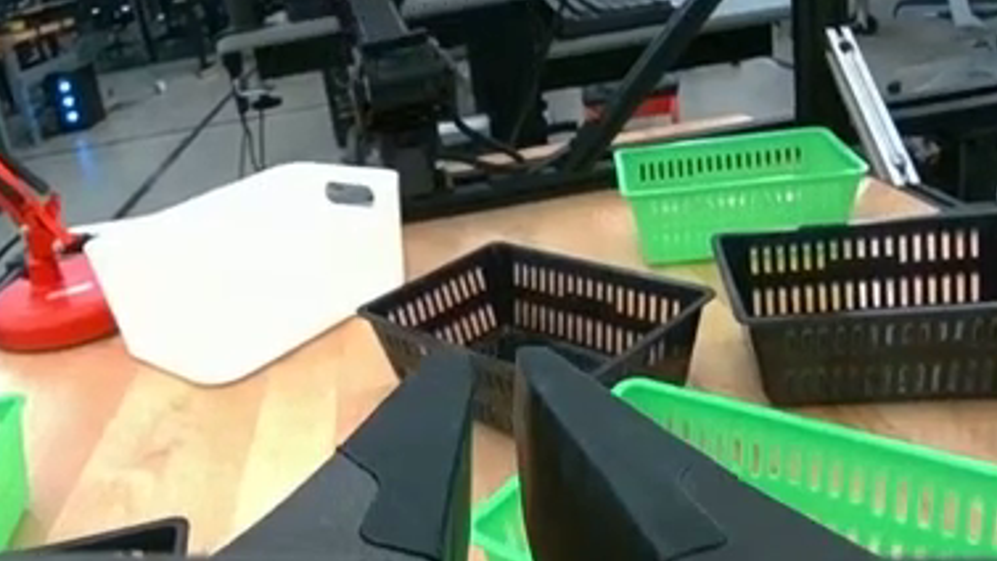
- The gripper needs to line up with the black basket at (514, 300); what side-to-side move does that take? (Unit: centimetres)
- 5.4cm right
- Tool tip moves 90cm along its heading. Still short of the black basket at (514, 300) afterwards? (Y/N)
- N
